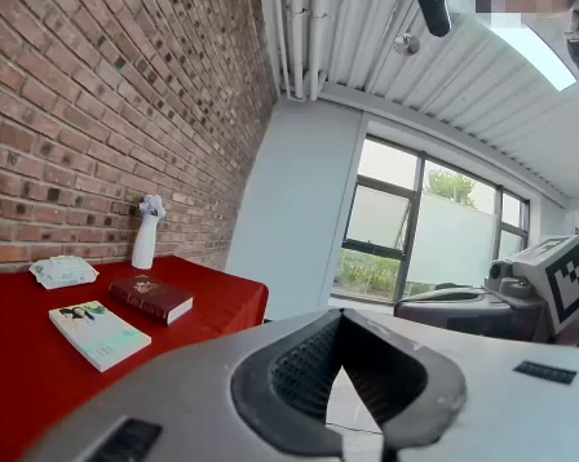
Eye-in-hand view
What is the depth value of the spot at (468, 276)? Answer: Roughly 2.20 m
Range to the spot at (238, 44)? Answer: Roughly 0.99 m
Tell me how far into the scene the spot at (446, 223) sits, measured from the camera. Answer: Roughly 2.24 m
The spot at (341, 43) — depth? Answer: Roughly 1.37 m
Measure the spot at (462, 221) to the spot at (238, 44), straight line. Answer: Roughly 3.41 m
